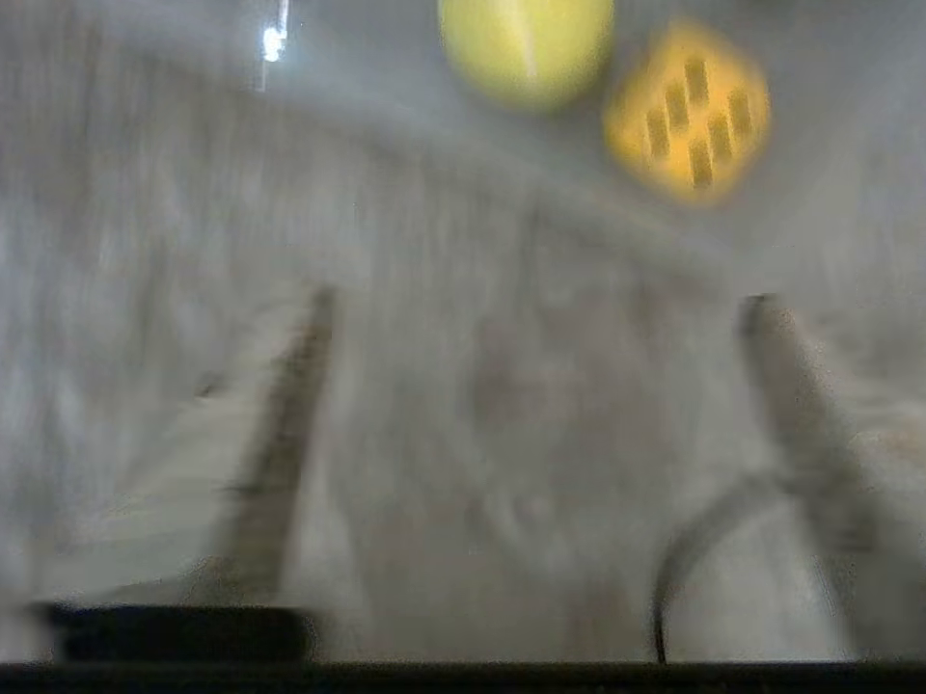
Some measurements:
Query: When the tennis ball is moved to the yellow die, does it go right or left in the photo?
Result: right
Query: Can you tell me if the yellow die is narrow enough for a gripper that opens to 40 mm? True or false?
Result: false
